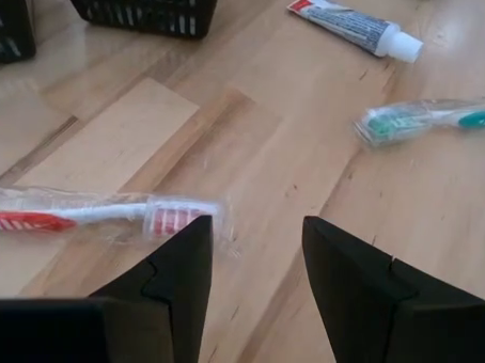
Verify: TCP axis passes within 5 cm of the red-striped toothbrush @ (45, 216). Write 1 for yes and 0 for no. 0
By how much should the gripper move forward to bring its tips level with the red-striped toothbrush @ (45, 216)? 4.2 cm
